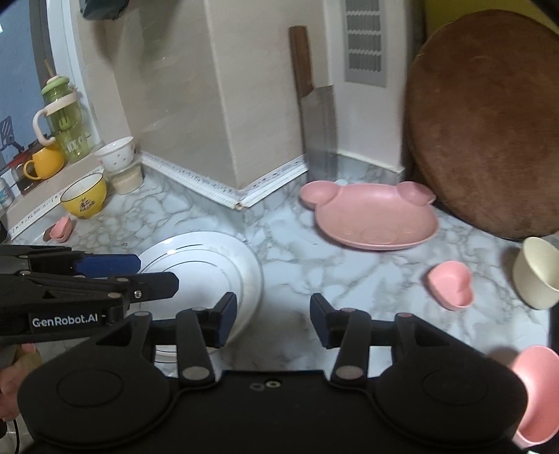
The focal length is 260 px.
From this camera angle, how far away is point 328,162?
0.465m

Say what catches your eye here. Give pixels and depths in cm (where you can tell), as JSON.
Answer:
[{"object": "pink bear plate", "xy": [374, 217], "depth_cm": 40.3}, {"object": "stacked cups", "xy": [119, 164], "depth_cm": 52.0}, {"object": "pink bowl", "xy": [535, 391]}, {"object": "bench", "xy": [349, 265], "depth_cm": 33.8}]

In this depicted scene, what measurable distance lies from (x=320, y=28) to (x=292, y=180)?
27.8 centimetres

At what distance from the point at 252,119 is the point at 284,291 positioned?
23.2cm

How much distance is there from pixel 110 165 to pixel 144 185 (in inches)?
4.32

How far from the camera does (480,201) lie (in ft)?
1.075

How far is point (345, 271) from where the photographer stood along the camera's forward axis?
33.1 centimetres

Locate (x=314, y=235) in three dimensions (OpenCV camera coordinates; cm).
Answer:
(6.1, -0.3, 39.0)

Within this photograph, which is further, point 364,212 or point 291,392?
point 364,212

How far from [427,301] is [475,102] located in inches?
11.27

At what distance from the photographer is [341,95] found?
409 mm

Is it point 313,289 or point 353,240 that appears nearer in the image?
point 313,289

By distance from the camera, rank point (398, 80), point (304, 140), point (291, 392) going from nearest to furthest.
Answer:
point (291, 392) → point (398, 80) → point (304, 140)

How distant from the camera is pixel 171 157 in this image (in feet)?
1.574

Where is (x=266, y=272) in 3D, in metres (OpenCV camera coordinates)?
(-0.011, 0.047, 0.344)

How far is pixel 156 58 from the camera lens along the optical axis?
12.54 inches

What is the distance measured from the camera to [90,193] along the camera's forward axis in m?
0.473

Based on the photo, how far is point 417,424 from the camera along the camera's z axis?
0.036 m
